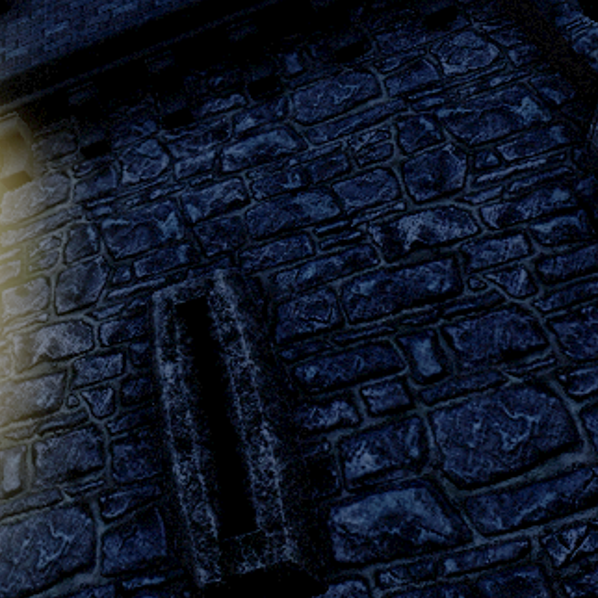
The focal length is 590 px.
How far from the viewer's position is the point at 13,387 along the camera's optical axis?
528cm

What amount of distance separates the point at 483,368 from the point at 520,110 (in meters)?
2.51

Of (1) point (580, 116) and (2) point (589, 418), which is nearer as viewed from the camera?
(2) point (589, 418)

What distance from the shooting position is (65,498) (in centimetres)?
478

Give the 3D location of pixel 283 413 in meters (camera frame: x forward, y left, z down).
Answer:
(4.71, 0.15, 0.83)

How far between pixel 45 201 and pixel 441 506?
190 inches

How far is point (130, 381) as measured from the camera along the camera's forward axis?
16.8ft

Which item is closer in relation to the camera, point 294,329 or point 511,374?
point 511,374

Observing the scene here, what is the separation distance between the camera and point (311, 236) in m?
5.42

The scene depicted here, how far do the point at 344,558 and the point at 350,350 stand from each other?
1.45 metres

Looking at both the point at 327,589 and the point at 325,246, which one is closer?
the point at 327,589

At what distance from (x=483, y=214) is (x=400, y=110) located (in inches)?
55.8

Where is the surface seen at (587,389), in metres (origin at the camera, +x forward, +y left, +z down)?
(4.51, -1.93, 0.57)

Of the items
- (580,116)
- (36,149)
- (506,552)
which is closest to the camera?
(506,552)

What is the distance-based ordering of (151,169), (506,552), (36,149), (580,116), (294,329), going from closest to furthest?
(506,552) → (294,329) → (580,116) → (151,169) → (36,149)

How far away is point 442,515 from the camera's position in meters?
4.33

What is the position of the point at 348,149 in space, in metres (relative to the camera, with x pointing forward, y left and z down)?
(5.77, -0.45, -1.49)

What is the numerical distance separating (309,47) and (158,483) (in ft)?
15.7

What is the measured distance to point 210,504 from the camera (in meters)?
4.36

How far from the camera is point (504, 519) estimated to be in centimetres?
426

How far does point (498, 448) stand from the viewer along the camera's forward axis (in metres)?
4.44

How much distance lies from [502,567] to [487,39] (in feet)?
15.5

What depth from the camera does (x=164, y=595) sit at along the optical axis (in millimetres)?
4377
